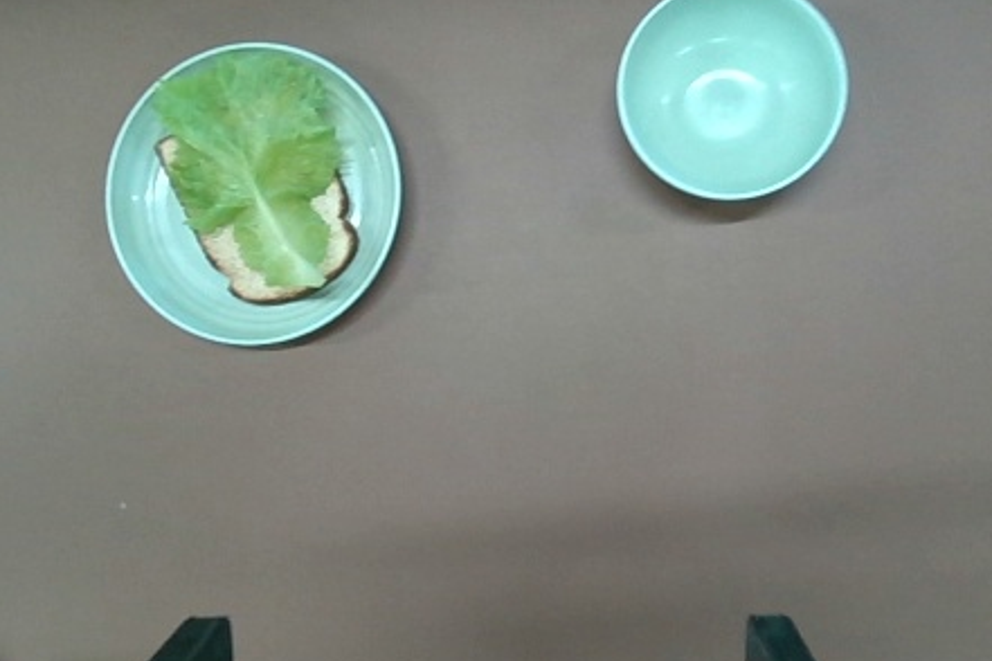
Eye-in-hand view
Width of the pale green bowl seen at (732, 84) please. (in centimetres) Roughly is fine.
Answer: ~13 centimetres
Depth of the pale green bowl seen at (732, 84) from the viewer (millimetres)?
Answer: ~558 millimetres
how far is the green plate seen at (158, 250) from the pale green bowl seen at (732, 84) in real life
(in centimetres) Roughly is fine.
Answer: ~39 centimetres
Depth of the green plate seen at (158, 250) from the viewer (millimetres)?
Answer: ~583 millimetres
